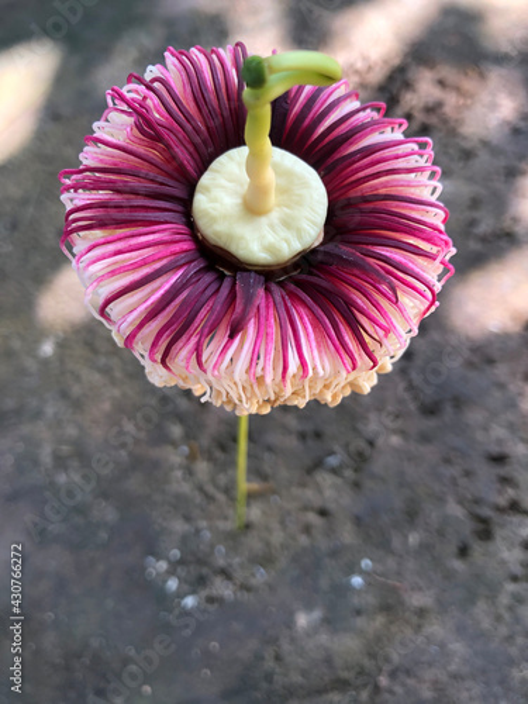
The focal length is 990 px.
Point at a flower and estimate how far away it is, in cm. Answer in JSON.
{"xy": [237, 300], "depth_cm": 12.7}
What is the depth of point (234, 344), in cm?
12.5
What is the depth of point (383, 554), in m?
0.20
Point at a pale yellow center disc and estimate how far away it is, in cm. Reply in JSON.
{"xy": [266, 227], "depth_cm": 13.3}
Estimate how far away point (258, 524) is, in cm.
19.9
